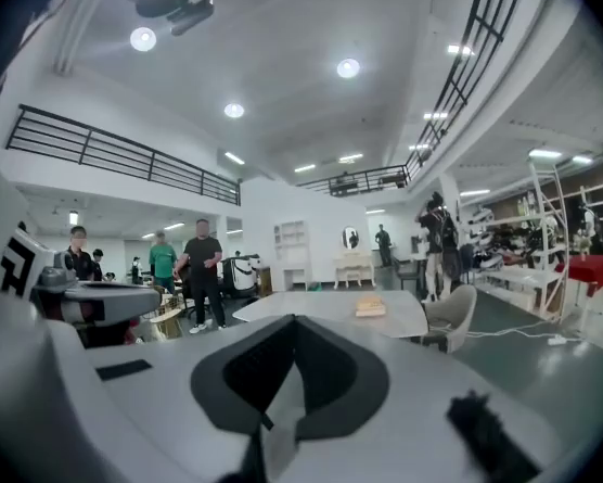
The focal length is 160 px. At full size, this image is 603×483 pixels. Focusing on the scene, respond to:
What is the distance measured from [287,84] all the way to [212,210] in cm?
432.3

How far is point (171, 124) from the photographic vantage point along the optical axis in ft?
10.131

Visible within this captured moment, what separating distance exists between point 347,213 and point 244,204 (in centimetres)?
322.8

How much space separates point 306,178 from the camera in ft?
27.413

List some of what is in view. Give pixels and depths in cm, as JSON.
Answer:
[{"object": "table", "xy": [321, 306], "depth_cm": 104.2}]

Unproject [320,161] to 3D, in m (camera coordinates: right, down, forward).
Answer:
(1.009, -4.193, 7.885)

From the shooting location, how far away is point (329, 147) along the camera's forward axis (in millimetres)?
6814

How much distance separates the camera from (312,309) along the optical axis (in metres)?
1.006

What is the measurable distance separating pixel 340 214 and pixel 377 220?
254.1 cm

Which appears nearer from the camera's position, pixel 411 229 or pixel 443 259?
pixel 443 259

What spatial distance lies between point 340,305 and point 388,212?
5.847 meters

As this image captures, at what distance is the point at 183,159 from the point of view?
346.2 centimetres

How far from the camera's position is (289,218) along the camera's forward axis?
4557 mm

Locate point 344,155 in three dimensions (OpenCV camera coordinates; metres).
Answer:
(2.200, -4.342, 7.494)

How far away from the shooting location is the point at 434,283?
2058mm

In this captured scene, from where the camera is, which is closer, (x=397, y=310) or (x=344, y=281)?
(x=397, y=310)

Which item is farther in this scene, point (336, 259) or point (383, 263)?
point (383, 263)

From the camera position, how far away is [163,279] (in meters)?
2.321
